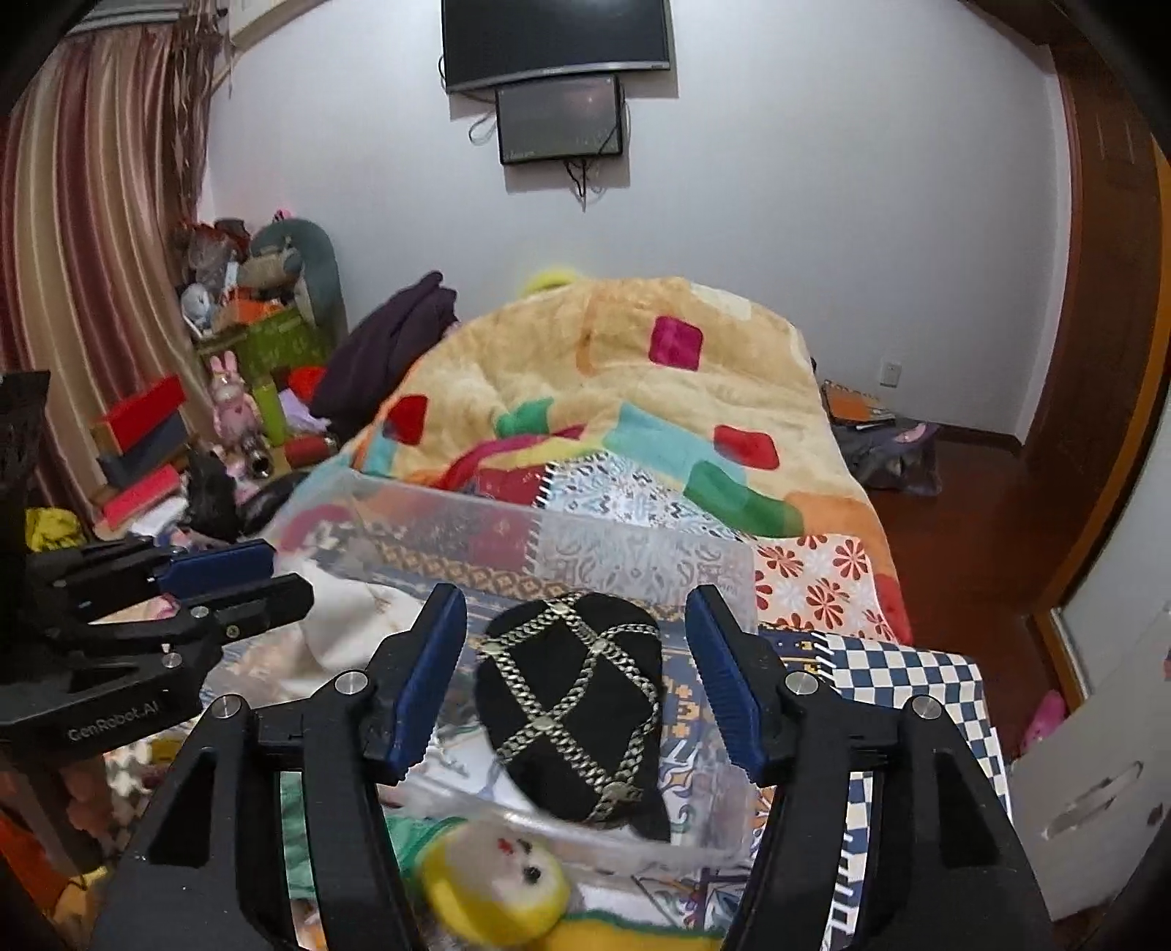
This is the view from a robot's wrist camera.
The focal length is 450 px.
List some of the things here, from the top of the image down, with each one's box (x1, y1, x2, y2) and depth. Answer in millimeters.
- dark purple clothing: [310, 271, 457, 440], 809 mm
- colorful blanket: [353, 278, 910, 643], 637 mm
- pink rabbit toy: [209, 350, 261, 450], 902 mm
- black hat with chains: [475, 593, 670, 841], 200 mm

